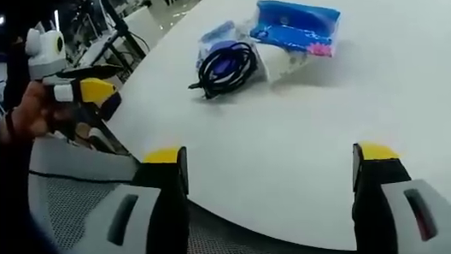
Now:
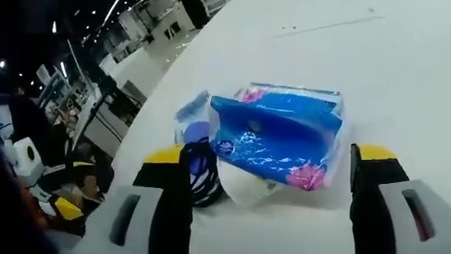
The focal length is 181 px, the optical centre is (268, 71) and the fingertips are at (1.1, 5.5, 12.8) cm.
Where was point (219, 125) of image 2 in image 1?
[257, 21]
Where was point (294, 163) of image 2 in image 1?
[310, 39]
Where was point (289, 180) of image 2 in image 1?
[307, 49]
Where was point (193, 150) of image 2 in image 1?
[221, 56]
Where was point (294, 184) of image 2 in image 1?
[311, 52]
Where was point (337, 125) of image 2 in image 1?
[336, 15]
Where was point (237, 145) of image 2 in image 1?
[271, 32]
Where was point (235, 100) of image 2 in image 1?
[275, 4]
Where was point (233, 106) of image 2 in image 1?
[271, 4]
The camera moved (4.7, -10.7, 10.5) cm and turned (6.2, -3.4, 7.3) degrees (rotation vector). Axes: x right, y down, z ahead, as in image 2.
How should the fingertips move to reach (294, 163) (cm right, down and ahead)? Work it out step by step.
In image 1: (310, 39)
Lens distortion: too large to triangulate
Estimated depth: about 14.4 cm
Right of the camera: about 2.3 cm
Down from the camera: about 8.2 cm
From the fingertips = (right, down, depth) - fingertips = (2.3, 8.2, 14.4) - (1.1, 5.5, 12.8) = (1.2, 2.7, 1.6) cm
Between the fingers? no
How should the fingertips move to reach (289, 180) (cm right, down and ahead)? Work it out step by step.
In image 1: (307, 49)
Lens distortion: too large to triangulate
Estimated depth: about 13.8 cm
Right of the camera: about 1.8 cm
Down from the camera: about 9.7 cm
From the fingertips = (right, down, depth) - fingertips = (1.8, 9.7, 13.8) - (1.1, 5.5, 12.8) = (0.7, 4.2, 1.0) cm
Between the fingers? no
